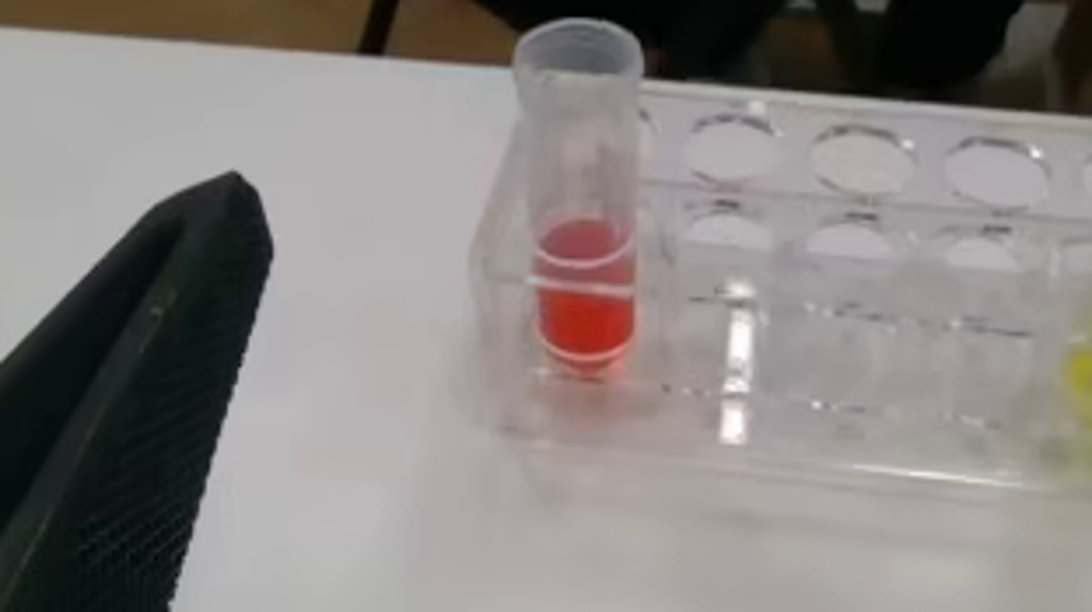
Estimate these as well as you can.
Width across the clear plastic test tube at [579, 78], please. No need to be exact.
Around 3 centimeters
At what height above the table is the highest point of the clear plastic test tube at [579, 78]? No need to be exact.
Around 12 centimeters
